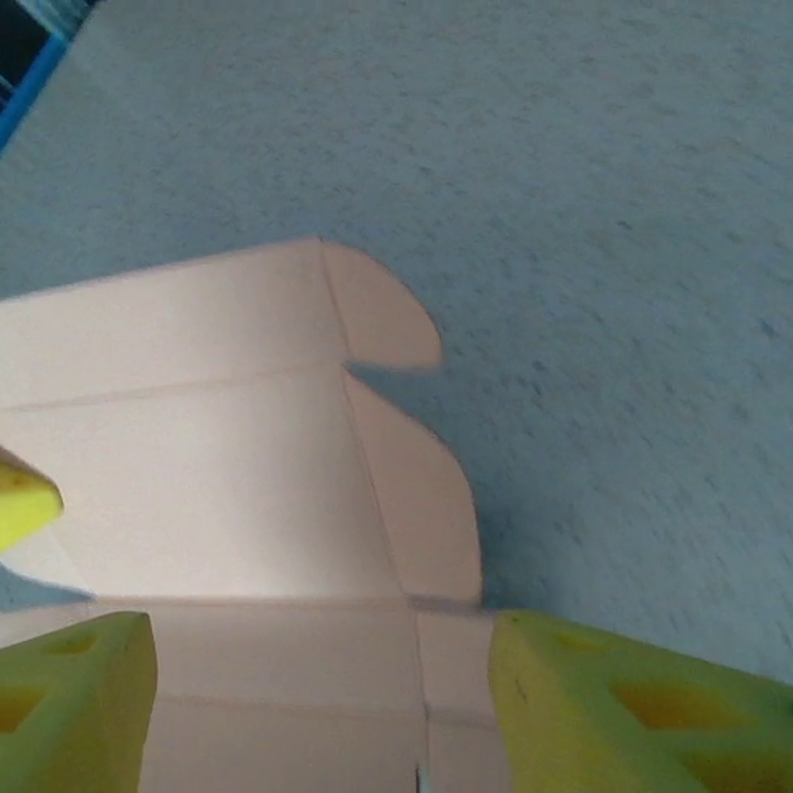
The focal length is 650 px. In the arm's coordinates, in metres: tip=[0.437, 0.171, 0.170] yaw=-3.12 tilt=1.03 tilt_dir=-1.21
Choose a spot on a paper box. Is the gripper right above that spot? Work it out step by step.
Paper box: pixel (255, 503)
Spot straight below the gripper: (552, 698)
Offset right in the picture ≈ -0.076 m
Offset up in the picture ≈ 0.062 m
Picture right, in the arm's axes = (cos(yaw), sin(yaw)) = (cos(-3.12), sin(-3.12)) = (-1.000, -0.022)
Picture up, in the arm's axes = (-sin(yaw), cos(yaw)) = (0.022, -1.000)
Move = offset right * picture right + offset up * picture up = -0.076 * (-1.000, -0.022) + 0.062 * (0.022, -1.000) = (0.077, -0.060) m
New position = tip + move = (0.437, 0.171) + (0.077, -0.060) = (0.514, 0.111) m
Length of the move = sqrt(0.077^2 + (-0.060)^2) = 0.098 m
Lined up (within 0.02 m)? 0.098 >= 0.02, so no
